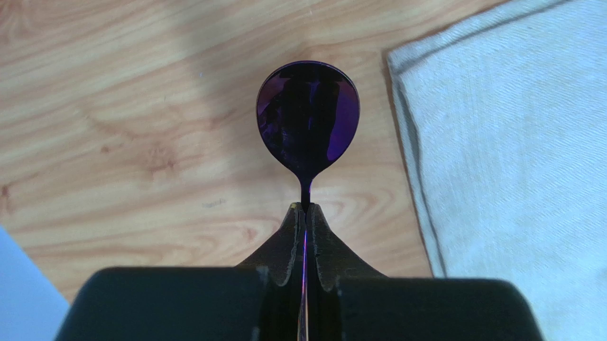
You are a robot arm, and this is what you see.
Prompt: How far off is the purple spoon from whoever took this picture?
A. 2.8 centimetres
B. 5.7 centimetres
C. 11.8 centimetres
D. 1.3 centimetres
Response: C.

Prompt: How much is the width of the purple spoon?
A. 2.7 centimetres
B. 4.0 centimetres
Response: B.

